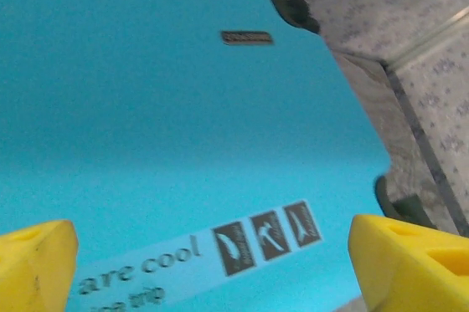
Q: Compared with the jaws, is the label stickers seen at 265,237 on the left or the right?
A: right
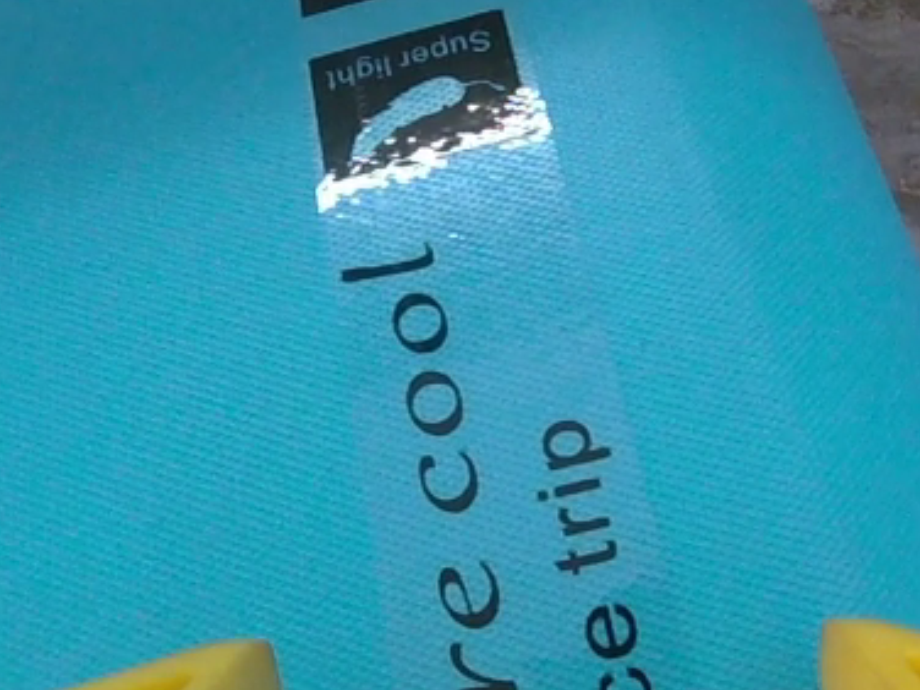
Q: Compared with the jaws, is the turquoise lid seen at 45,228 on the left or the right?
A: left
